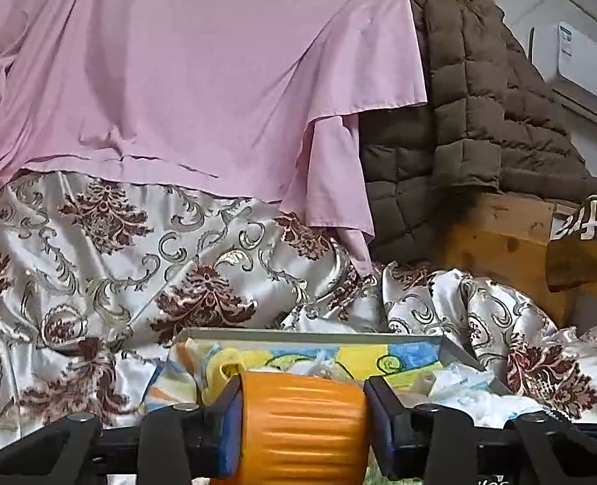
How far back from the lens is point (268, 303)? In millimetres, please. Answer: 739 millimetres.
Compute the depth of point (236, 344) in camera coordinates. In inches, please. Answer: 24.4 inches.
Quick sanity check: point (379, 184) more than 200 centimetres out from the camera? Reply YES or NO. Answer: NO.
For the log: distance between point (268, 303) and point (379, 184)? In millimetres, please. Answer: 417 millimetres.
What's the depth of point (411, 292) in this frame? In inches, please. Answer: 30.9 inches.
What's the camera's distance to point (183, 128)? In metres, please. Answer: 1.119 metres.
